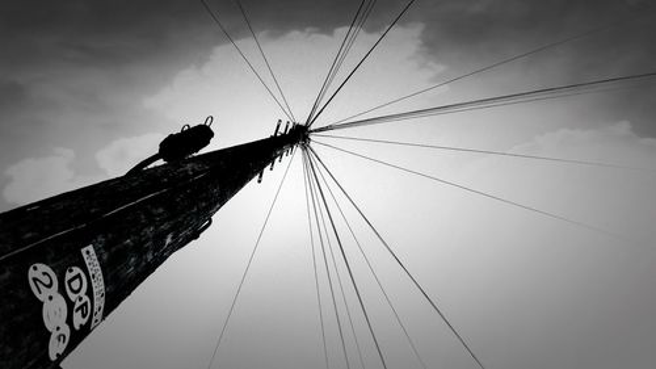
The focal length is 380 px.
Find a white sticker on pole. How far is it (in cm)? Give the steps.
Location: (95, 284)
Endpoints: (89, 244), (99, 323)
Apparent span = √((99 - 89)² + (323 - 244)²) = 80 px
Actual span ≈ 12.0 cm
Depth = focal length · actual span / apparent span = 380 · 12.0 / 80 = 57.0 cm
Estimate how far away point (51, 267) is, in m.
0.510
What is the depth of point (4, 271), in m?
0.464
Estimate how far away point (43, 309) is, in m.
0.494
